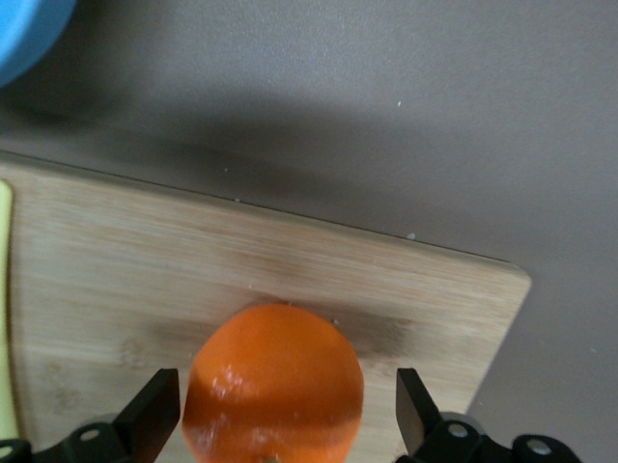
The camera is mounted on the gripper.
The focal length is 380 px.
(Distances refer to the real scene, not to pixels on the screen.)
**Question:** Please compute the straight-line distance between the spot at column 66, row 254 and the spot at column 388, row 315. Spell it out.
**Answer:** one hundred forty-seven millimetres

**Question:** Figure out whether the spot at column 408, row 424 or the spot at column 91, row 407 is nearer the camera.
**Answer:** the spot at column 408, row 424

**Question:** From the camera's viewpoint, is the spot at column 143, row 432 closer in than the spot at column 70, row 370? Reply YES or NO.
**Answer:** YES

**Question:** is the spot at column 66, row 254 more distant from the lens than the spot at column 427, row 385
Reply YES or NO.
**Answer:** NO

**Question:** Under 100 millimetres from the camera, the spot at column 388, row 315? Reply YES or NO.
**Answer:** NO

